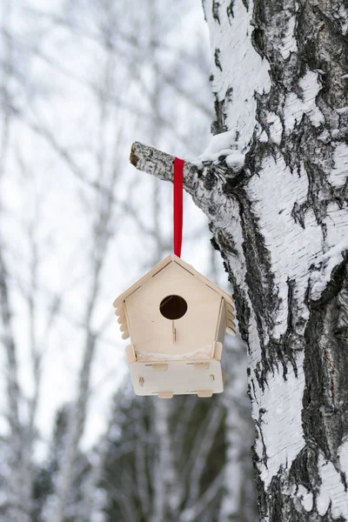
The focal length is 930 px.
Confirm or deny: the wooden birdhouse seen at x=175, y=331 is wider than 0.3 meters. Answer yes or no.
no

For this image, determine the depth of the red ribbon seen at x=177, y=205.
roughly 1.26 meters

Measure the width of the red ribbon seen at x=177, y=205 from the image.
roughly 0.01 meters

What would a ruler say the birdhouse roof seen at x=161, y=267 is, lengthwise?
roughly 0.15 meters

